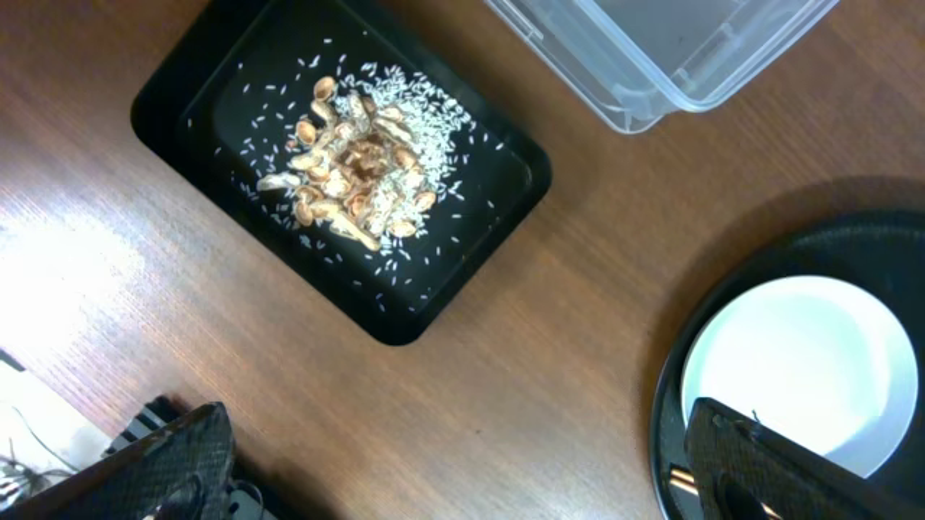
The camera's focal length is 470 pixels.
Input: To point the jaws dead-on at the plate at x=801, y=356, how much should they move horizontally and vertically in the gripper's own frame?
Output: right: 0.279 metres, then down: 0.167 metres
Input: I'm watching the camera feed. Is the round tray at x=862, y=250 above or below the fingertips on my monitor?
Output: above
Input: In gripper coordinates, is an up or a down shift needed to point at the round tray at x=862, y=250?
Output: down
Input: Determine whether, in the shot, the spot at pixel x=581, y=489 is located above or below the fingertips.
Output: below
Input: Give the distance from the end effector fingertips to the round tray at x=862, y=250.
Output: 0.431 metres
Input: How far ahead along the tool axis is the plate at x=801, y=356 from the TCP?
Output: 0.241 metres
